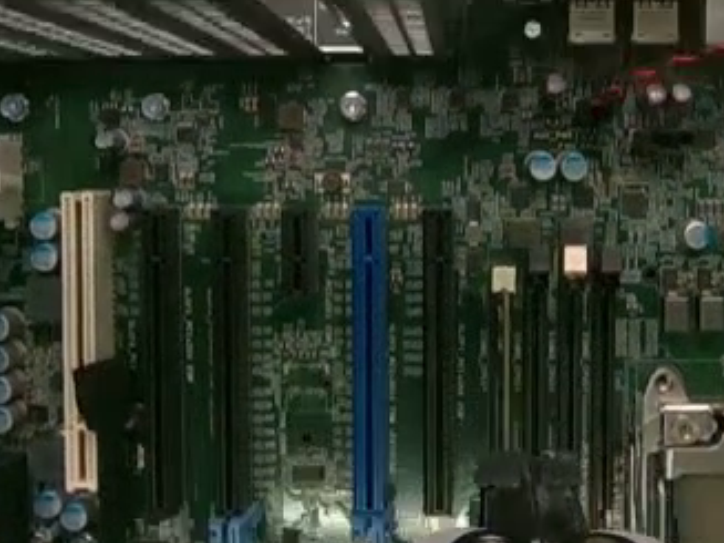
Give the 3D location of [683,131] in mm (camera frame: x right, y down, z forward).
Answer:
(90, -39, 233)

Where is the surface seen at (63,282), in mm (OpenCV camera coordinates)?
(-83, 2, 257)

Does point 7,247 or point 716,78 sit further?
point 7,247

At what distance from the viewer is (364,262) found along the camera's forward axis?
9.87 inches

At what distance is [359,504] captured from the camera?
0.855 ft

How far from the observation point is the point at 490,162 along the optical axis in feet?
0.83

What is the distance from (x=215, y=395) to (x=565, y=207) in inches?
4.62

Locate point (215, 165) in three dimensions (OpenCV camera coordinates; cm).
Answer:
(-4.3, -3.2, 26.3)

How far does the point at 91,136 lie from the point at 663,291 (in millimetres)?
175

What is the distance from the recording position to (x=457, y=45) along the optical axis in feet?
0.74

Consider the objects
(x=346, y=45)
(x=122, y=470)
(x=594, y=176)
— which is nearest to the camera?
(x=346, y=45)

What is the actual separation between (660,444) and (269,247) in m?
0.13

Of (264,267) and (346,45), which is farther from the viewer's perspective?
(264,267)

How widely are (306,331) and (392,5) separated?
0.12m

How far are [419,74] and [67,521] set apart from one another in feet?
0.54

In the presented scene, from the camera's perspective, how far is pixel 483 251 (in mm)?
257

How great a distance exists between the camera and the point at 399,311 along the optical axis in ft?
0.86

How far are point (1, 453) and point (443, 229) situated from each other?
147mm

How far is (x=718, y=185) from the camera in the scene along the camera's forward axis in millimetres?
246

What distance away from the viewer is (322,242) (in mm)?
262

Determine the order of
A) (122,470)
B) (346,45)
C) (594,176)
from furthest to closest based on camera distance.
(122,470), (594,176), (346,45)

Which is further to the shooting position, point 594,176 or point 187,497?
point 187,497

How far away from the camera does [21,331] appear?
27.4cm
